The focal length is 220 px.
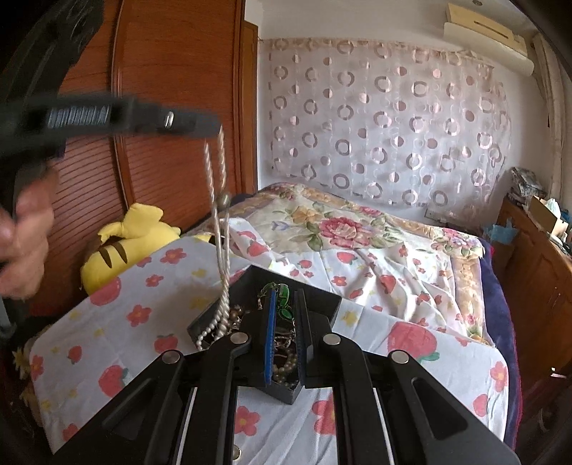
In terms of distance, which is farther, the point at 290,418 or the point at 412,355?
the point at 412,355

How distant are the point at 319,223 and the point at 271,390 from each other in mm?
934

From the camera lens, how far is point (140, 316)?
270 millimetres

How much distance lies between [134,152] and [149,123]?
0.843 metres

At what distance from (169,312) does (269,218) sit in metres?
0.807

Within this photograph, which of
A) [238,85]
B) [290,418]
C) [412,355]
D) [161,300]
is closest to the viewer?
[290,418]

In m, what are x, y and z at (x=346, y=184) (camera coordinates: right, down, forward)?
(0.572, -0.531, 1.952)

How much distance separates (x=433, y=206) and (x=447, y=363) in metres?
1.855

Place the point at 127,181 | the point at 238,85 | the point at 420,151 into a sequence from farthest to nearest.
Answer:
the point at 420,151 > the point at 238,85 > the point at 127,181

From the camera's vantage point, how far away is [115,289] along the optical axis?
31.0 centimetres

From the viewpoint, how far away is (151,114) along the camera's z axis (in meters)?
0.071

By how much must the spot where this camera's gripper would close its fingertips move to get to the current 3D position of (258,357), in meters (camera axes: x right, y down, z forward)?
(-0.011, 0.006, -0.056)

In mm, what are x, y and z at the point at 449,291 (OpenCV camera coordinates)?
(600, 184, 622)

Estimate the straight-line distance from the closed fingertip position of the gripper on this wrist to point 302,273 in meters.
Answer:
0.631

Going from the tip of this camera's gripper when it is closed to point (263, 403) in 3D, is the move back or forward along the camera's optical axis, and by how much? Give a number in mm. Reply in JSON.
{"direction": "forward", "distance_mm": 57}

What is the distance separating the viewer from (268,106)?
1901 millimetres

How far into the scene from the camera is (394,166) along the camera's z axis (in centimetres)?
164.9

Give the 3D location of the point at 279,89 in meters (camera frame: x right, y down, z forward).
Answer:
(-0.058, -1.462, 1.759)

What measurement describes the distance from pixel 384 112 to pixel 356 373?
1.958m

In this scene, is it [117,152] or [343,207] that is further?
[343,207]

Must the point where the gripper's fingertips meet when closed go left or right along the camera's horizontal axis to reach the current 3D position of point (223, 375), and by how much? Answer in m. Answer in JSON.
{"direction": "left", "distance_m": 0.021}

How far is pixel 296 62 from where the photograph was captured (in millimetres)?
1545

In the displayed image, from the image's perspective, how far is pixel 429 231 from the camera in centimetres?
102.1

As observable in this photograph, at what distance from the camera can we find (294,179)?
2178mm

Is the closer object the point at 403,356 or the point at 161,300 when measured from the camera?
the point at 403,356

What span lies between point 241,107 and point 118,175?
0.778m

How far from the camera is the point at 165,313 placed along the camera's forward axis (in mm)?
282
